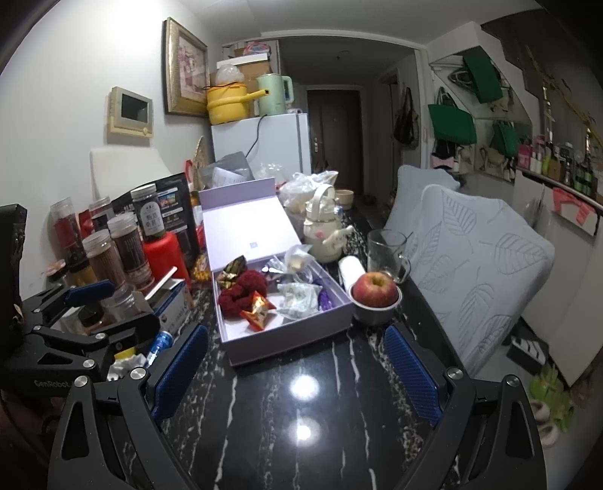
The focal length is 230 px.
Say the depth of the open lilac box. Give it in centimetres. No need to be exact. Reply in plain English.
Answer: It's about 35 cm away.
I'd like the distance from the camera to pixel 393,318. Give it in centimetres. No need to be exact. Reply in plain English.
Answer: 40 cm from the camera.
Locate the red-gold snack packet and estimate the distance from the camera (centimetres).
Answer: 258,311, 40 cm
Check: pixel 399,179 nearer than 60 cm to camera? Answer yes or no.
Answer: No.
